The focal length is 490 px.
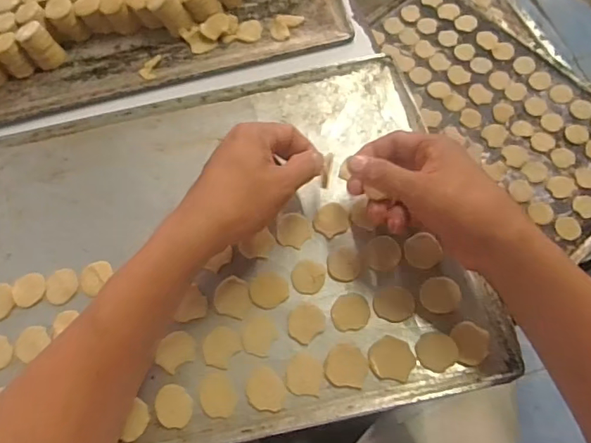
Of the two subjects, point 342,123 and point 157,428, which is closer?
point 157,428

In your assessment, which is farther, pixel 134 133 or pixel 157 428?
pixel 134 133

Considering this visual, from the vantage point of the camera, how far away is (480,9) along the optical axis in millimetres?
788

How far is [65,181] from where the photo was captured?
465mm

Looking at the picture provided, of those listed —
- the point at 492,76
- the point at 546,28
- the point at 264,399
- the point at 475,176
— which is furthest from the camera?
the point at 546,28

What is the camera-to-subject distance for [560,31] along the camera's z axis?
5.067 ft

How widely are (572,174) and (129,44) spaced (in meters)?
0.590

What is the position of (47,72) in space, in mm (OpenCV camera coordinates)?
(-279, -167, 526)

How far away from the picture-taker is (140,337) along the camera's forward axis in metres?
0.329

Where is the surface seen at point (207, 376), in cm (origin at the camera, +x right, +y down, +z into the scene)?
(-7.1, 12.5, 39.5)

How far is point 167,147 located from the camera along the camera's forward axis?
479mm

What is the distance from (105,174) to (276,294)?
20.6 centimetres

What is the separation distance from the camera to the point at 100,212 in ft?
1.482

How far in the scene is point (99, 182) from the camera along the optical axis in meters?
0.462

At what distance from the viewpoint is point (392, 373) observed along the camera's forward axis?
394 millimetres

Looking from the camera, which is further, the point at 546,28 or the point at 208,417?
the point at 546,28

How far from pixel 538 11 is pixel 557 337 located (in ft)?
4.915

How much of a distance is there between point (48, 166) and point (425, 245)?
14.54 inches

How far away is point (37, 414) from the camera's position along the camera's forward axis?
0.291 meters

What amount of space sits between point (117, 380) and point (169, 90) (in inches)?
12.01

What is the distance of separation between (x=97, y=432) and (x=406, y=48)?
67.4 cm

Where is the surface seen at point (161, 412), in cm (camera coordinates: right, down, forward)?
(-10.6, 15.1, 38.4)

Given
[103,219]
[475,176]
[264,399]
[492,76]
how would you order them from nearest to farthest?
[475,176] < [264,399] < [103,219] < [492,76]
